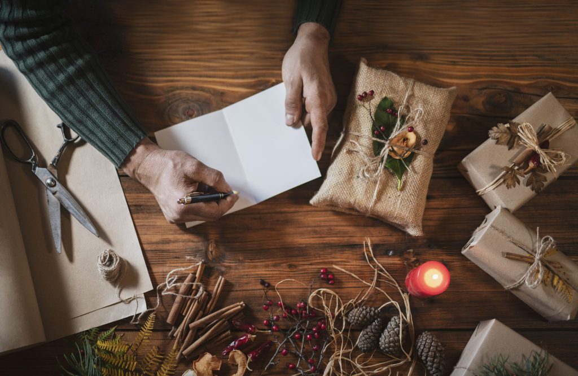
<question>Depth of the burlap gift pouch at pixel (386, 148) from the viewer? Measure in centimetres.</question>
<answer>That's 67.5 cm.</answer>
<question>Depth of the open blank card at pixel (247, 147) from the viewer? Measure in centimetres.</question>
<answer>That's 72.3 cm.</answer>
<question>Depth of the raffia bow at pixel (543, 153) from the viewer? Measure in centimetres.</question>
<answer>That's 65.3 cm.</answer>
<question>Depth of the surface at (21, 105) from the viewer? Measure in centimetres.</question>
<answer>That's 71.1 cm.</answer>
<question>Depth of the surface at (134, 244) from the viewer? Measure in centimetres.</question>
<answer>That's 71.2 cm.</answer>
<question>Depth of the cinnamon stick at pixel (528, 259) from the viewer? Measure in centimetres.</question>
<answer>That's 66.4 cm.</answer>
